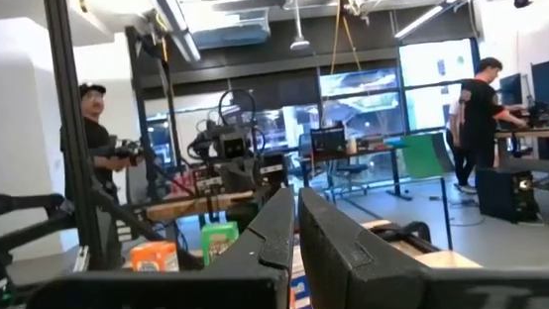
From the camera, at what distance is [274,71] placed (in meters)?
4.703

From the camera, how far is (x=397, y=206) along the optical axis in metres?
3.822

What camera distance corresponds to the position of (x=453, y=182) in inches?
165.15

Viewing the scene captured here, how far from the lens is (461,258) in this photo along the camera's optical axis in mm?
530

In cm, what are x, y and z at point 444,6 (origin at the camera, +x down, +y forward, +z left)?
(-205.6, 444.9, -235.6)

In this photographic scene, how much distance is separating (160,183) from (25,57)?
228.7cm

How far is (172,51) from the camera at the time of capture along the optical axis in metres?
4.561

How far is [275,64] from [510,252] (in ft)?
11.585

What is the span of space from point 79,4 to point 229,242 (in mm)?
3746

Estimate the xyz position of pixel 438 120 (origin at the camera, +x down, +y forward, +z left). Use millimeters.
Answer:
(-512, 4829, -2447)

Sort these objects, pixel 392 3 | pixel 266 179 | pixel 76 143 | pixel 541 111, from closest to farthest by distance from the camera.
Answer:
pixel 266 179 < pixel 76 143 < pixel 541 111 < pixel 392 3

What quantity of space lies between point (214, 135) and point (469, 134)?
3463 millimetres

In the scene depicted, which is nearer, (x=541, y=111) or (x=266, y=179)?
(x=266, y=179)

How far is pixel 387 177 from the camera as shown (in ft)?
15.247

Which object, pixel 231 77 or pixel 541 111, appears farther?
pixel 231 77

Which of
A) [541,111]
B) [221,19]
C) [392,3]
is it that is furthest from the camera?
[392,3]

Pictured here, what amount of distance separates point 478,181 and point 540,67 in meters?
1.517

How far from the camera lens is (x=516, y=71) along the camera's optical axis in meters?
4.183

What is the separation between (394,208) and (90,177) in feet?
11.700

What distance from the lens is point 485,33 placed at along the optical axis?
176.09 inches

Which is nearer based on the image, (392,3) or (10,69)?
(10,69)

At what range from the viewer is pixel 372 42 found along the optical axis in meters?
4.795

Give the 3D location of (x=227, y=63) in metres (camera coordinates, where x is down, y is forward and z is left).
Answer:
(-1.306, 4.643, 0.678)
